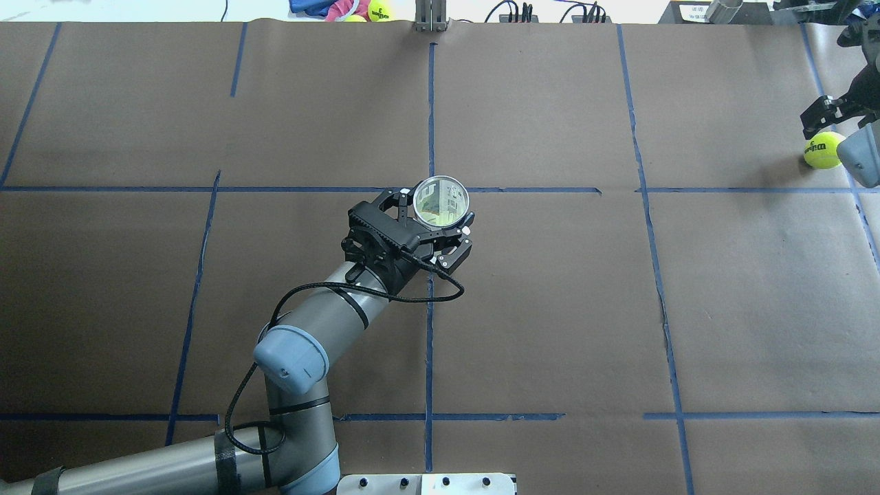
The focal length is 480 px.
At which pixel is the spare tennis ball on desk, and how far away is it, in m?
(379, 12), 1.119 m
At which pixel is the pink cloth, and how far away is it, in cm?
(338, 10), 116.1 cm
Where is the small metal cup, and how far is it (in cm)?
(719, 12), 107.5 cm
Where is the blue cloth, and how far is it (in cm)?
(313, 9), 116.6 cm
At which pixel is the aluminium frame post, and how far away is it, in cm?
(430, 15), 99.2 cm
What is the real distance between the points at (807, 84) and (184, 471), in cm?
127.1
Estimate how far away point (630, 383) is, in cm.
77.7
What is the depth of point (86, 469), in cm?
51.4
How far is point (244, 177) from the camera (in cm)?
90.0
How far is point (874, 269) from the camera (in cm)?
85.2
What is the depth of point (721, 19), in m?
1.068
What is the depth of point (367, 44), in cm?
102.0
